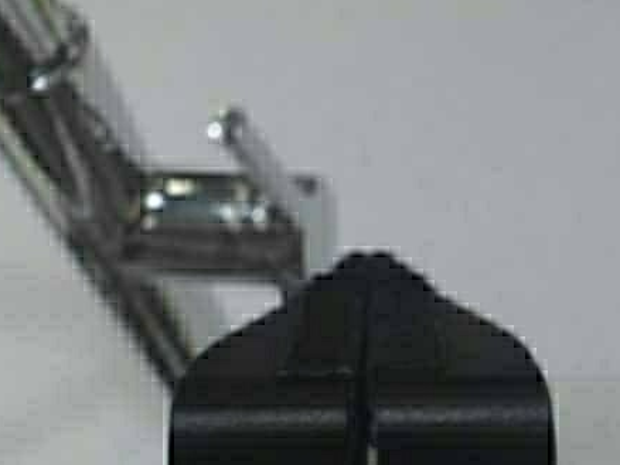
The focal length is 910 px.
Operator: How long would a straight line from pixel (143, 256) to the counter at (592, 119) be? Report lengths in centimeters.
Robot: 34.7 centimeters
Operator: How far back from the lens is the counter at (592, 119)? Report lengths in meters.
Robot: 0.542 meters
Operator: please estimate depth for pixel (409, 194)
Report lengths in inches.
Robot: 20.9 inches
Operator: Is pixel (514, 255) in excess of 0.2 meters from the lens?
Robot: Yes
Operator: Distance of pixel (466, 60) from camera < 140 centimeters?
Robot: Yes
